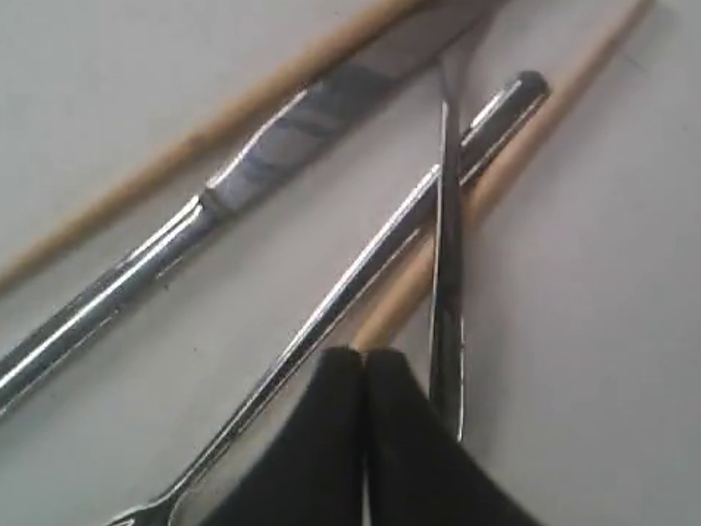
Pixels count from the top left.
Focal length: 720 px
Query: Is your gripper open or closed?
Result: Closed, or nearly so
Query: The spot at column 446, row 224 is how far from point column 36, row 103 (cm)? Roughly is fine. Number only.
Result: 12
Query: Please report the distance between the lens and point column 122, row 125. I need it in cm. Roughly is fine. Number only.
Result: 20
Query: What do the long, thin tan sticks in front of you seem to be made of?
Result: Wood or bamboo
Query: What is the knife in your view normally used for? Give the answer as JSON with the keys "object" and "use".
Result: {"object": "knife", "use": "cutting or spreading food"}
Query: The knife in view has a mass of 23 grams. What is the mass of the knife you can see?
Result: The knife has a mass of 23 grams.
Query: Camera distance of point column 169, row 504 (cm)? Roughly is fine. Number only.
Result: 21
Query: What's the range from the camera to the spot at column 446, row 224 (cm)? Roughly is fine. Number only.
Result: 20
